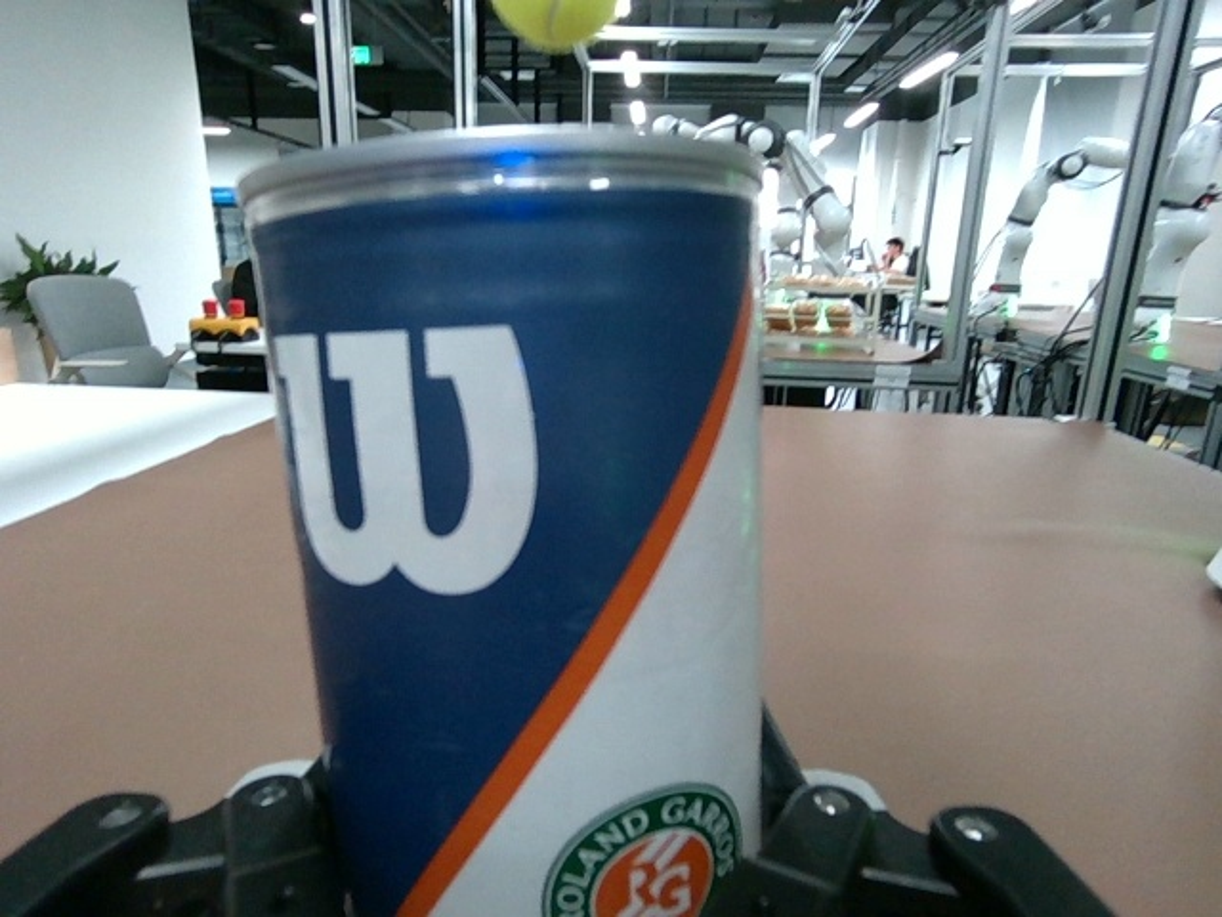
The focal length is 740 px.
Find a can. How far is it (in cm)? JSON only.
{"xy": [510, 314], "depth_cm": 8.0}
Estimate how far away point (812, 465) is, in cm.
83.8
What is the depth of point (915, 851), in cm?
10.6
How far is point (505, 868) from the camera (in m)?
0.094
